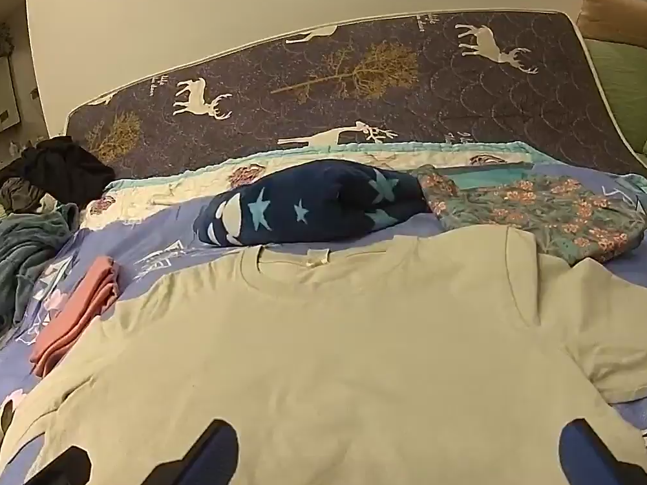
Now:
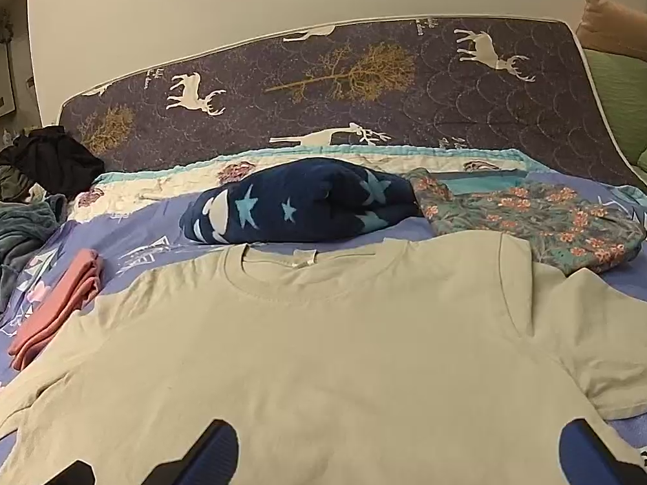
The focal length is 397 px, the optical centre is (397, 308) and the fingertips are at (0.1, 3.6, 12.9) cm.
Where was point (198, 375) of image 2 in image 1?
[221, 373]
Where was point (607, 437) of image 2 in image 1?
[609, 431]
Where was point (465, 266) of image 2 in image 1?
[474, 259]
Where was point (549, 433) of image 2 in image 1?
[556, 417]
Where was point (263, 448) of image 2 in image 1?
[285, 440]
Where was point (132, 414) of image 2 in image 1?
[159, 413]
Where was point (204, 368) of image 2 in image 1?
[226, 367]
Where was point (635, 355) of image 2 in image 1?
[639, 340]
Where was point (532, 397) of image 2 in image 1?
[539, 384]
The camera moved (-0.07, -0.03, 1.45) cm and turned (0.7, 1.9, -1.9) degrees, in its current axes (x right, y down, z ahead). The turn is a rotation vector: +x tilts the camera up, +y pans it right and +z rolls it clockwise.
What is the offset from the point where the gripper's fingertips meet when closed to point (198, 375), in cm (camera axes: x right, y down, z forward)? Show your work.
In image 1: (221, 373)
Lens distortion: too large to triangulate
Estimated depth ≈ 26.8 cm
Right of the camera ≈ -14.9 cm
Down from the camera ≈ 5.0 cm
Offset = (right, down, depth) - fingertips = (-14.9, 5.0, 26.8) - (0.1, 3.6, 12.9) = (-15.0, 1.4, 13.9) cm
If I closed now, would that point be between the fingertips? no
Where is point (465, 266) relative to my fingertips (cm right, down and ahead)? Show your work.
In image 1: (474, 259)
Lens distortion: small
Corrected for the turn = (474, 259) rotated by (-0.7, -1.9, 1.9) degrees = (462, 267)
Disparity in x = 462 - 465 = -3 px, too small to triangulate
Estimated depth ≈ 35.2 cm
Right of the camera = (x - centre x) × depth / focal length = (465 - 397) × 35.2 / 397 = 6.0 cm
Down from the camera = (y - centre y) × depth / focal length = (266 - 308) × 35.2 / 397 = -3.7 cm
Offset = (right, down, depth) - fingertips = (6.0, -3.7, 35.2) - (0.1, 3.6, 12.9) = (5.9, -7.3, 22.3) cm
If I closed now, would that point be between the fingertips? no
